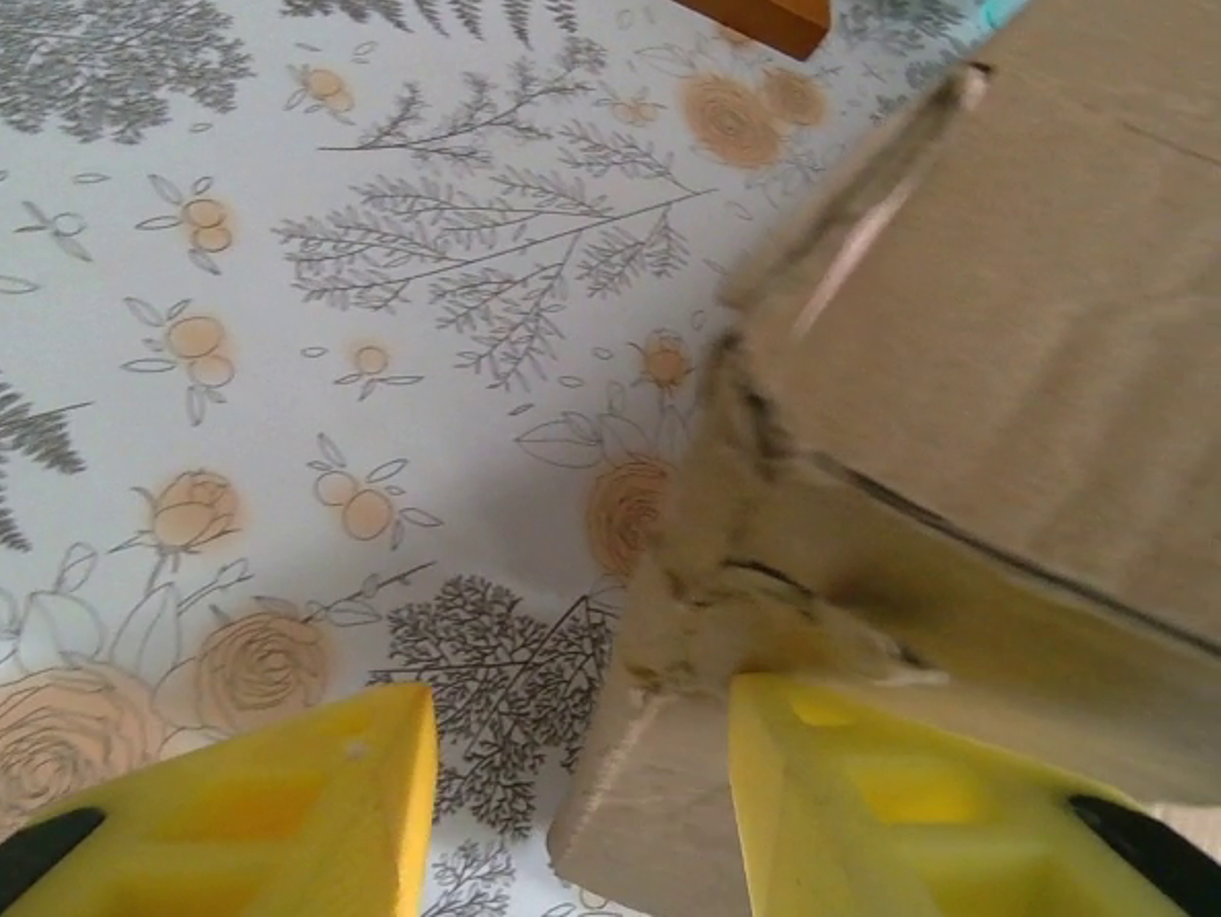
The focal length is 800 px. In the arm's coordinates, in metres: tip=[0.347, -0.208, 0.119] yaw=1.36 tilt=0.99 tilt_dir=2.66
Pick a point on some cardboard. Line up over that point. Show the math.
Cardboard: at (944, 506)
Spot straight below the gripper: (414, 778)
Gap right in the image ≈ 0.016 m
Gap up in the image ≈ 0.013 m
Image right, in the arm's axes = (cos(yaw), sin(yaw)) = (cos(1.36), sin(1.36)) = (0.209, 0.978)
Image up, in the arm's axes = (-sin(yaw), cos(yaw)) = (-0.978, 0.209)
Move = gap right · image right + gap up · image up = 0.016 · (0.209, 0.978) + 0.013 · (-0.978, 0.209) = (-0.009, 0.018) m
Target = tip + move = (0.347, -0.208) + (-0.009, 0.018) = (0.338, -0.190) m
Length of the move = √((-0.009)² + 0.018²) = 0.02012 m
Already lined up (within 0.02 m)? 0.02012 ≥ 0.02, so no
